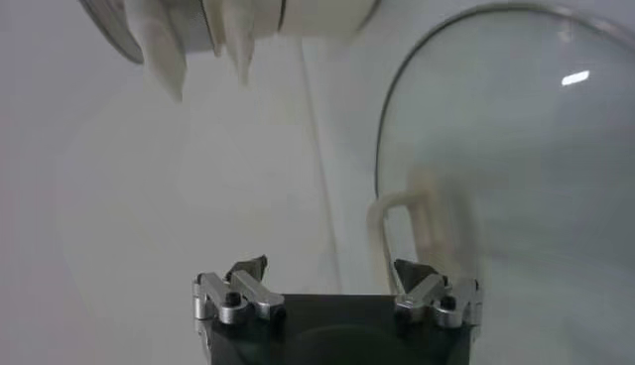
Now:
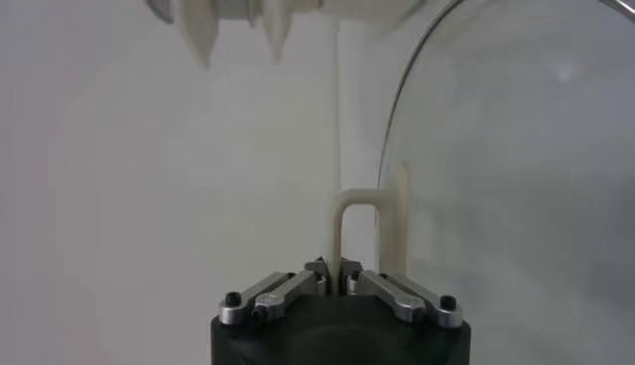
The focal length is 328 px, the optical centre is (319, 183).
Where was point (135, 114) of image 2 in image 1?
[117, 155]
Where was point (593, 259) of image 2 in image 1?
[550, 219]
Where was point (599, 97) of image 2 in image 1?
[528, 76]
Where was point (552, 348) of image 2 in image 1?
[533, 308]
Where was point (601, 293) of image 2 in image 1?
[561, 248]
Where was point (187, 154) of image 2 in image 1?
[173, 186]
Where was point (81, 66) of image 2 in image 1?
[58, 116]
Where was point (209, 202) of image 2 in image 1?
[202, 230]
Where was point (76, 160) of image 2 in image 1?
[64, 208]
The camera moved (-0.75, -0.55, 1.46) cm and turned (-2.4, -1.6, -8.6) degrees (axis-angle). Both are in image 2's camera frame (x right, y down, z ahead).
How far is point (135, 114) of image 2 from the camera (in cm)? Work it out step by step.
In image 1: (117, 155)
Lens distortion: small
With the camera's turn undone = (117, 155) rotated by (2.4, 1.6, 8.6) degrees = (136, 113)
Parallax in x = 136 - 135 = 1 px, too small to triangulate
Depth ≈ 53.6 cm
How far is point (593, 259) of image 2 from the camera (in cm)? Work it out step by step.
In image 1: (550, 219)
Lens distortion: small
With the camera's turn undone = (550, 219) rotated by (2.4, 1.6, 8.6) degrees = (555, 241)
Parallax in x = 555 - 593 = -38 px
Pixels from centre = 555 - 319 = 236 px
Depth = (focal length × move right - pixels from centre × move ahead) / parallax = (328 × (-0.75) - 236 × 1.46) / (-38) = (-246 - 344.56) / (-38) = -590.56 / (-38) = 15.5 cm
